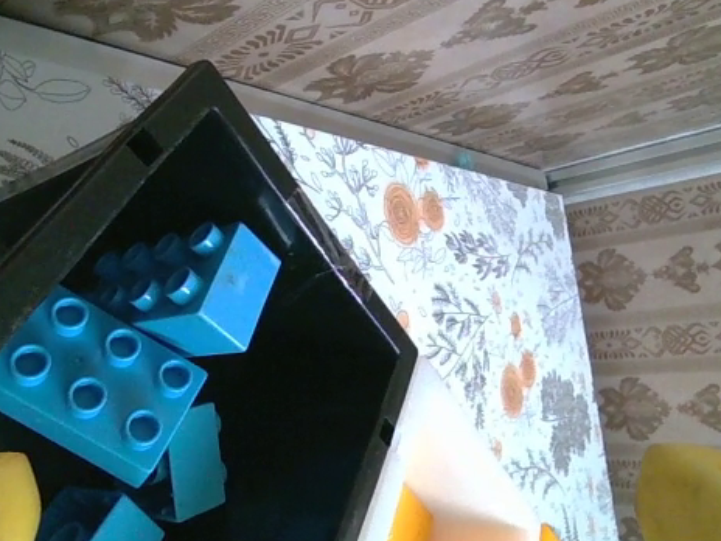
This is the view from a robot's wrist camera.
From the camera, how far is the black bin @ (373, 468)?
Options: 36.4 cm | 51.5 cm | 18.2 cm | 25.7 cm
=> 18.2 cm
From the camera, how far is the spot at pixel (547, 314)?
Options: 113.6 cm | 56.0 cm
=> 56.0 cm
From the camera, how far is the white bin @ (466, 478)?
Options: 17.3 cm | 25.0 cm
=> 25.0 cm
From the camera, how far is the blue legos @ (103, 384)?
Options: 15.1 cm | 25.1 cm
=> 15.1 cm
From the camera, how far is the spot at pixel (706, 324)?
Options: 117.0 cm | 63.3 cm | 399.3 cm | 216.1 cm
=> 63.3 cm
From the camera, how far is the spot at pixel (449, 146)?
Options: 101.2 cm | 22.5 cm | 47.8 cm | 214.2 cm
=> 47.8 cm
